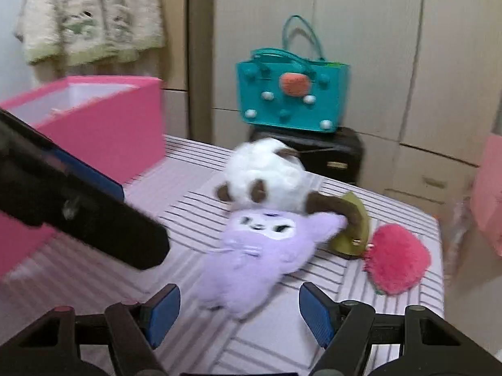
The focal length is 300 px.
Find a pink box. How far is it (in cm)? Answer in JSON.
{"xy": [108, 121], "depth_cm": 26.9}
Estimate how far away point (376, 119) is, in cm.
88.7
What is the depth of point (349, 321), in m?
0.09
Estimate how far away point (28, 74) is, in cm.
111.8
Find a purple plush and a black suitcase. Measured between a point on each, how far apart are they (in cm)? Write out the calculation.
Purple plush: pixel (264, 245), depth ≈ 19.9 cm
Black suitcase: pixel (334, 155), depth ≈ 79.7 cm
Difference across the image ≈ 31.9 cm
Depth difference = 79.7 − 19.9 = 59.8 cm
Total distance = √(difference across the image² + depth difference²) = √(31.9² + 59.8²) = 67.8 cm
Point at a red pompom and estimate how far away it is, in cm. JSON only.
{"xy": [397, 262], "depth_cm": 20.5}
